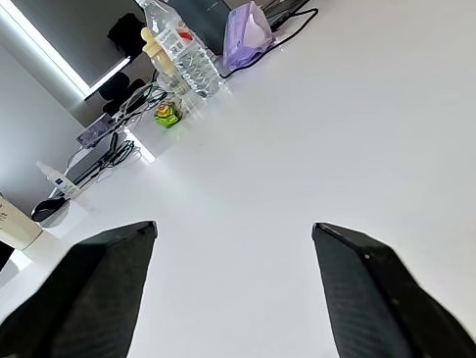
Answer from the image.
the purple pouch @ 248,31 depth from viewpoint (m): 0.586
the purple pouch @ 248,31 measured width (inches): 3.7
